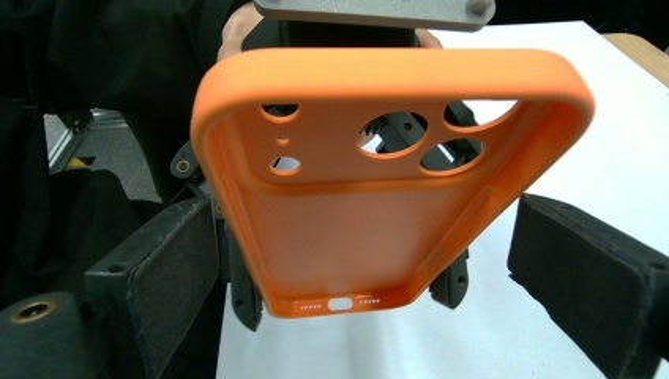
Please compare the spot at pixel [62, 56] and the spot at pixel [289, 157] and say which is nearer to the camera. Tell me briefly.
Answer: The spot at pixel [289, 157], it seems.
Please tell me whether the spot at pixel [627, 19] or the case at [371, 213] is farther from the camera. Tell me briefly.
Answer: The more distant is the spot at pixel [627, 19].
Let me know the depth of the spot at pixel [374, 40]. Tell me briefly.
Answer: It's roughly 0.127 m from the lens.
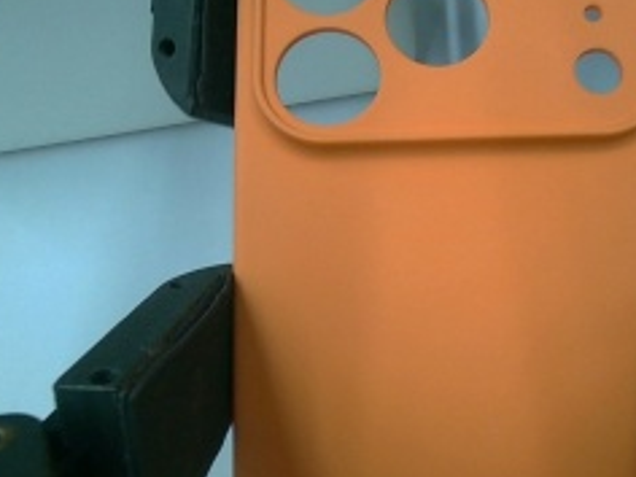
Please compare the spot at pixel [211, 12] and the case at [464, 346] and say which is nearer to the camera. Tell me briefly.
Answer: The case at [464, 346], it seems.
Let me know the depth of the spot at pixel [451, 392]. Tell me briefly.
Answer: It's roughly 0.080 m from the lens.
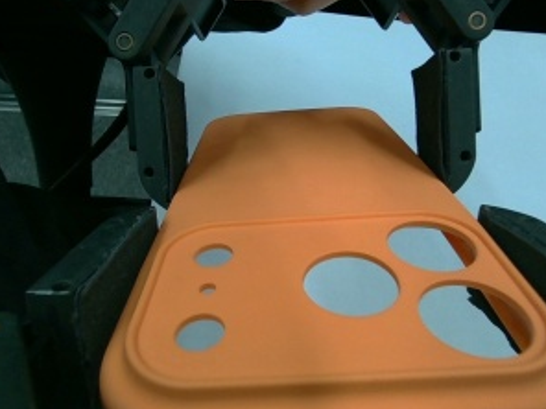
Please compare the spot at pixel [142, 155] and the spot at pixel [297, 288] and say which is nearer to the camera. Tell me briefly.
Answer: The spot at pixel [297, 288], it seems.
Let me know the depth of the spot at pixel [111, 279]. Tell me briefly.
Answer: It's roughly 0.071 m from the lens.
